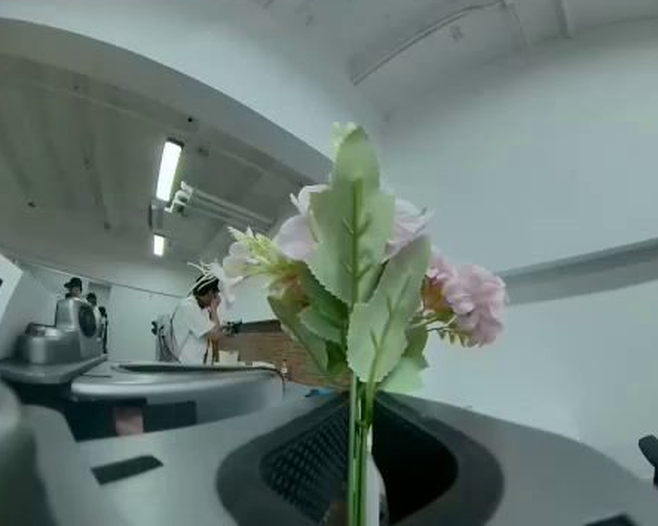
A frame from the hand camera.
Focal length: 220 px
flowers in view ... Yep
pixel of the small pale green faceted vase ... Not in this picture
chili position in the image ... Can't see any chili
